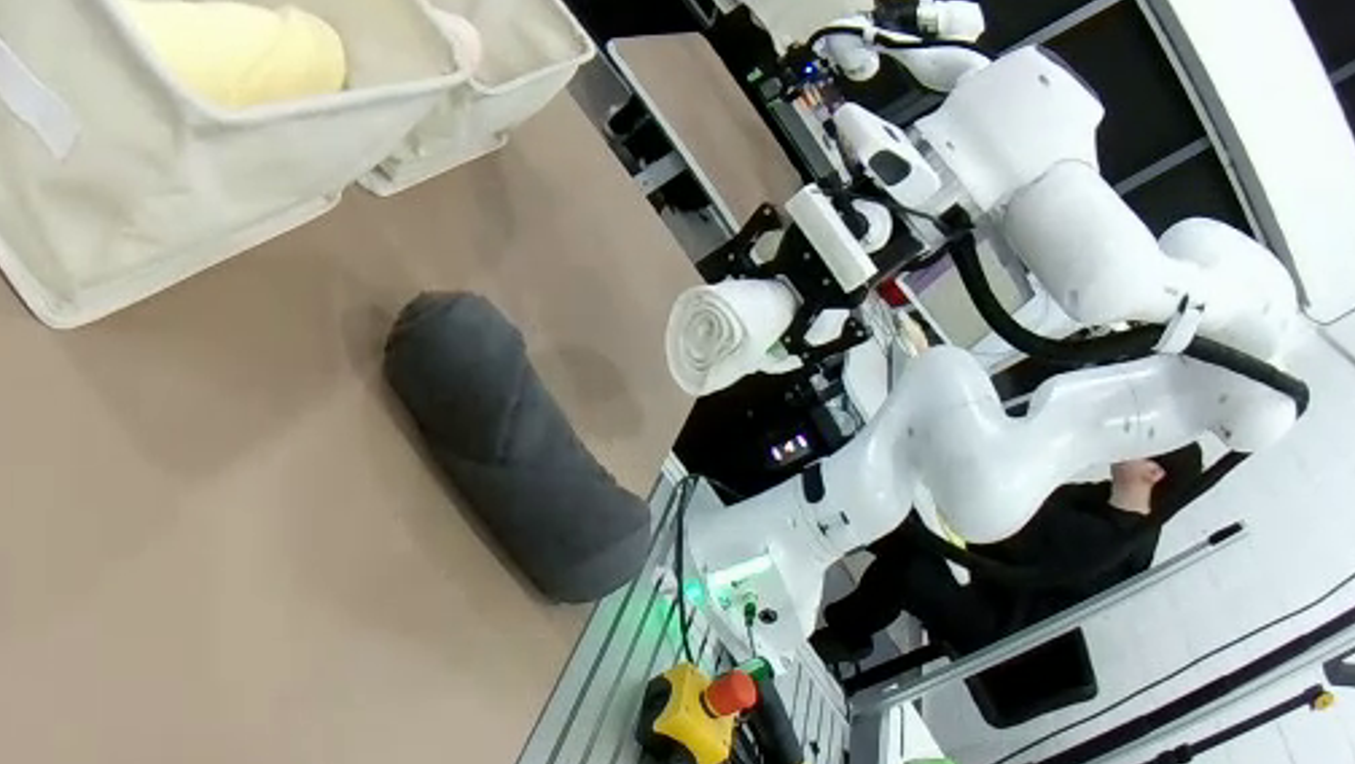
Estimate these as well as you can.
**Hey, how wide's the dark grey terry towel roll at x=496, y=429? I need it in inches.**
2.9 inches.

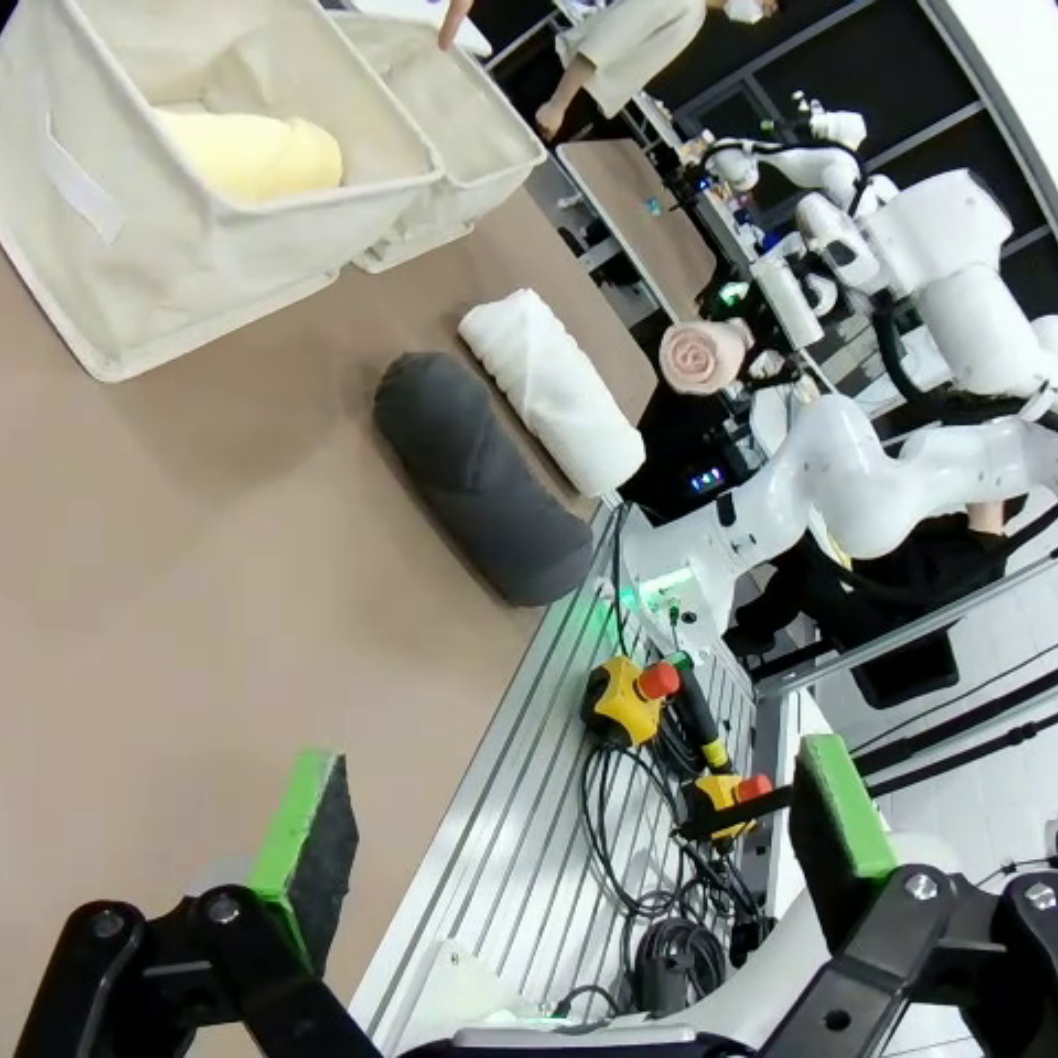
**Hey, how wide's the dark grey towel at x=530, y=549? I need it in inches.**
2.9 inches.

